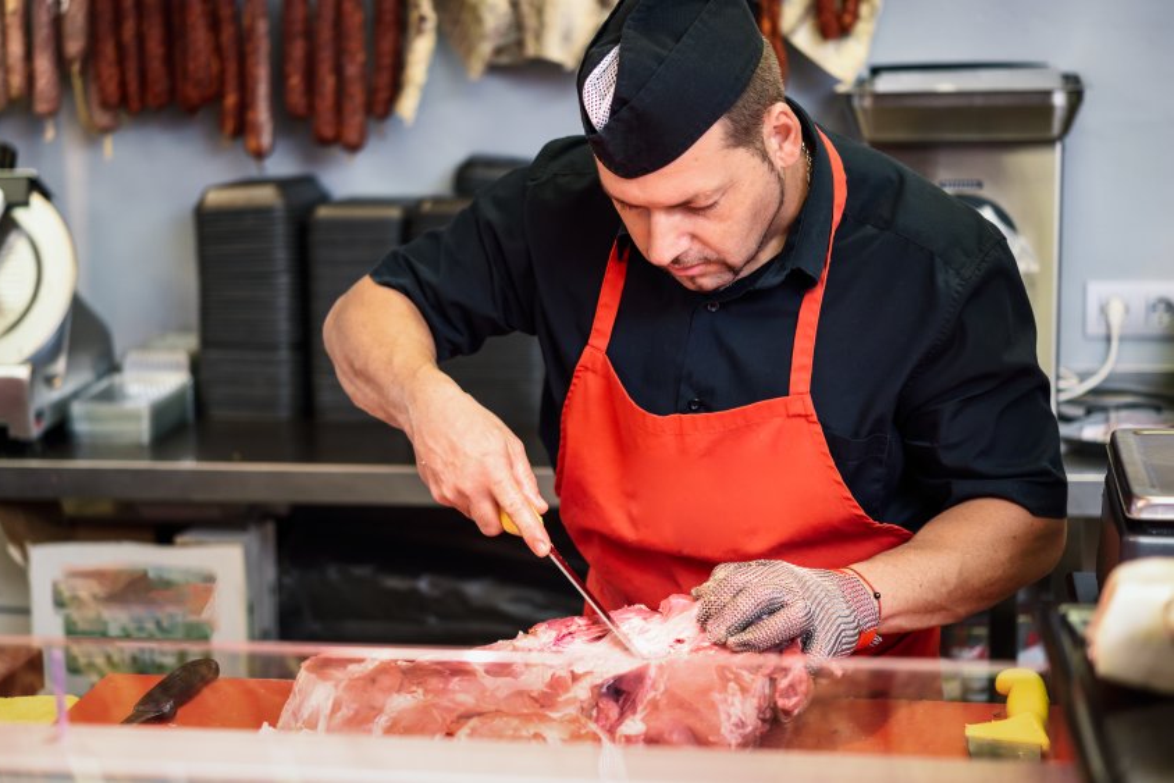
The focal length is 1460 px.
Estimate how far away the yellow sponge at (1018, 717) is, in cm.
146.5
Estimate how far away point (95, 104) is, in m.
4.00
